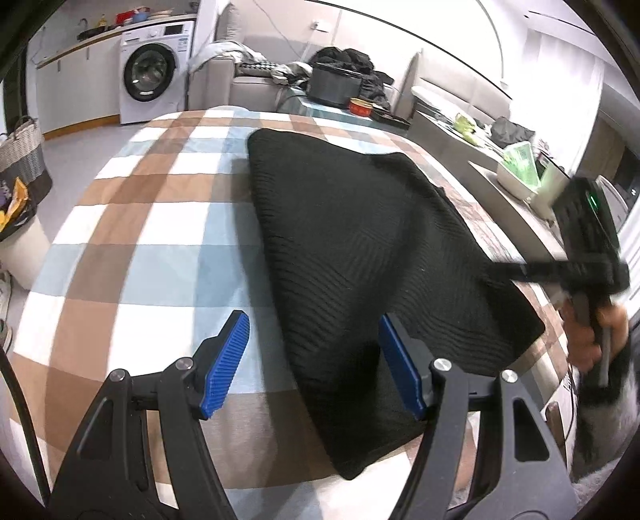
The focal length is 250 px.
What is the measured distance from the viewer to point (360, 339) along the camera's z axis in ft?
0.452

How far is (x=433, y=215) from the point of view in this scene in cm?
26.4

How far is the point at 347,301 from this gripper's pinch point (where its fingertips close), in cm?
3.6

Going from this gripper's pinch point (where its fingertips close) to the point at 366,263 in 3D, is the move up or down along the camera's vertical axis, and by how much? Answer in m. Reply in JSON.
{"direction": "up", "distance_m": 0.026}

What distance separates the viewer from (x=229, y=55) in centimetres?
135.3

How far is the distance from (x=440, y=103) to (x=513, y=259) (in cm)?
272.9

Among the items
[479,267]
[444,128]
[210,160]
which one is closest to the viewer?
[479,267]

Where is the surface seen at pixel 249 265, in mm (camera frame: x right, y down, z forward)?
(-58, 13, 223)

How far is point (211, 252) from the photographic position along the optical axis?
222 millimetres

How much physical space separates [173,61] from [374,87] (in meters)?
1.644

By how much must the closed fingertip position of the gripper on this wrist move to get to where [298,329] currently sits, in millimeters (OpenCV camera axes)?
(-8, 11, 10)

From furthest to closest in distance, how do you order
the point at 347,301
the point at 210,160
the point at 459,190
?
the point at 459,190, the point at 210,160, the point at 347,301

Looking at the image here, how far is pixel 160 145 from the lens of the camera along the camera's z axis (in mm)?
353

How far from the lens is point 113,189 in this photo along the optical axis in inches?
9.88

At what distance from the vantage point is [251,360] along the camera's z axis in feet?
0.533

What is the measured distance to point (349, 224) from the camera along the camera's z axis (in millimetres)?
221

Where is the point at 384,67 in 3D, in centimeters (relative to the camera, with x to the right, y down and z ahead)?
(91.6, -234.0, 240.1)

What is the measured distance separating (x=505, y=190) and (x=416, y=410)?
0.635 metres

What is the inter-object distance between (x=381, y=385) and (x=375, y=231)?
5.52 inches

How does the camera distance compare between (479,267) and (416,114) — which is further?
(416,114)

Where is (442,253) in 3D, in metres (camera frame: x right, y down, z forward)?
(0.125, 0.002, 0.216)

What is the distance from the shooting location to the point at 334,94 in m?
1.183

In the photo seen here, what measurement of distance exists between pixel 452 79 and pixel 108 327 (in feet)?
13.229

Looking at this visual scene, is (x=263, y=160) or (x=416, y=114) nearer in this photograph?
(x=263, y=160)

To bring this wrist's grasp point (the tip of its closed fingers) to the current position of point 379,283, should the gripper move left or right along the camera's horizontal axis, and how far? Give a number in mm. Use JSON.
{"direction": "right", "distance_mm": 49}

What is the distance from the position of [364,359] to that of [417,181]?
0.262 meters

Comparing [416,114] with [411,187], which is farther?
[416,114]
